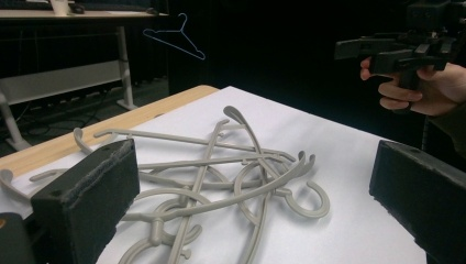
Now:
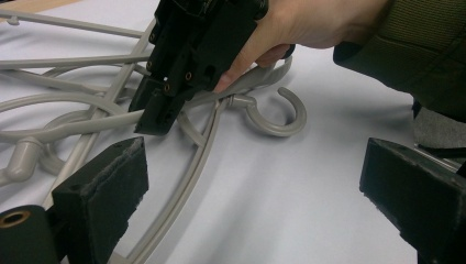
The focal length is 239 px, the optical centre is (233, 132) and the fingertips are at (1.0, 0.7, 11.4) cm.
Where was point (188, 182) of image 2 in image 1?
[250, 253]
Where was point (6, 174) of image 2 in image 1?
[150, 240]
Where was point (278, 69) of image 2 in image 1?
[306, 165]
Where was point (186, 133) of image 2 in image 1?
[244, 215]
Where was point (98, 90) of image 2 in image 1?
[184, 184]
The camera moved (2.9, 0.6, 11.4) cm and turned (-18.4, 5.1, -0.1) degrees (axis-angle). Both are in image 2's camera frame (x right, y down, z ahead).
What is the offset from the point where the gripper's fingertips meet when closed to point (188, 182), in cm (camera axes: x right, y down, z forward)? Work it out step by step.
Same point in image 1: (250, 253)
Lens distortion: small
Without the rotation = (250, 253) rotated by (18.4, -5.1, 0.1) degrees = (228, 167)
Parallax in x = 228 - 188 = 40 px
Pixels from centre = 228 - 233 = -5 px
Depth = (focal length · move right - pixels from centre · move ahead) / parallax = (239 · 2.9 - (-5) · 11.4) / 40 = (693.1 - (-57)) / 40 = 750.1 / 40 = 18.8 cm
Right of the camera = (x - centre x) · depth / focal length = (188 - 233) · 18.8 / 239 = -3.5 cm
Down from the camera = (y - centre y) · depth / focal length = (182 - 132) · 18.8 / 239 = 3.9 cm
Offset = (right, down, depth) - fingertips = (-3.5, 3.9, 18.8) - (1.0, 0.7, 11.4) = (-4.5, 3.2, 7.4) cm
Would closing now pinch that exact spot? no
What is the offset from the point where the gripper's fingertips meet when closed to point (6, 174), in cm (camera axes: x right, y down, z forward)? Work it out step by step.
Same point in image 1: (150, 240)
Lens distortion: small
Without the rotation = (150, 240) rotated by (18.4, -5.1, 0.1) degrees = (133, 159)
Parallax in x = 133 - 6 = 127 px
Pixels from centre = 133 - 233 = -100 px
Depth = (focal length · move right - pixels from centre · move ahead) / parallax = (239 · 2.9 - (-100) · 11.4) / 127 = (693.1 - (-1140)) / 127 = 1833.1 / 127 = 14.4 cm
Right of the camera = (x - centre x) · depth / focal length = (6 - 233) · 14.4 / 239 = -13.7 cm
Down from the camera = (y - centre y) · depth / focal length = (174 - 132) · 14.4 / 239 = 2.5 cm
Offset = (right, down, depth) - fingertips = (-13.7, 2.5, 14.4) - (1.0, 0.7, 11.4) = (-14.7, 1.8, 3.0) cm
Would closing now pinch that exact spot? no
